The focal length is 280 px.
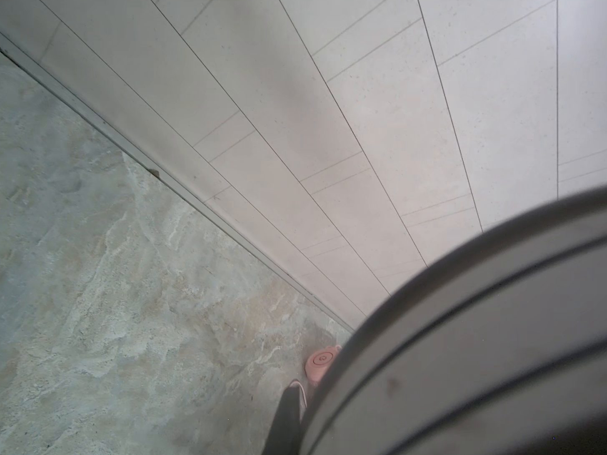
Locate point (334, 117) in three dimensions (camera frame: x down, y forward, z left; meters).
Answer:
(-0.157, 0.437, -0.046)

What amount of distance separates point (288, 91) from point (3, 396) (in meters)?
0.47

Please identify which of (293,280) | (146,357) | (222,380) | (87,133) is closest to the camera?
(146,357)

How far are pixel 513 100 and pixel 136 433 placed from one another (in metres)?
0.66

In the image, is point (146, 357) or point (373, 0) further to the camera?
point (146, 357)

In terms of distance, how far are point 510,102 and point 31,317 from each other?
651 mm

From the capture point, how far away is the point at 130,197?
45.3 cm

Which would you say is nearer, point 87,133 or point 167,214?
point 87,133

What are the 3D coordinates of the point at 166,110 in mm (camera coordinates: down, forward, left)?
(-176, 455, 222)

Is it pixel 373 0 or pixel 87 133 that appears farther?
pixel 87 133

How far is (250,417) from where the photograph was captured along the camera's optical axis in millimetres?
520

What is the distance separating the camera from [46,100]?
0.39m

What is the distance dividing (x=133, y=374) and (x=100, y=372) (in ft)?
0.14

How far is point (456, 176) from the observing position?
19.34 inches

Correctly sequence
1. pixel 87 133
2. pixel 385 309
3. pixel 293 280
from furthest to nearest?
pixel 293 280, pixel 87 133, pixel 385 309

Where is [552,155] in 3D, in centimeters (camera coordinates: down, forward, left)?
(-10.3, 43.9, -38.3)

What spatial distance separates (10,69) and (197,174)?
27.0 centimetres

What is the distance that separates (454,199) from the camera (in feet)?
1.73

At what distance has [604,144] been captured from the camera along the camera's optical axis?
416 mm

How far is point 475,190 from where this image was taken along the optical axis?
50.6 centimetres

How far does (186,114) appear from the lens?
45.9cm

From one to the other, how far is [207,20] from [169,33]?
5.7 cm

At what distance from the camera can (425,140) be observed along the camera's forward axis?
0.45 meters
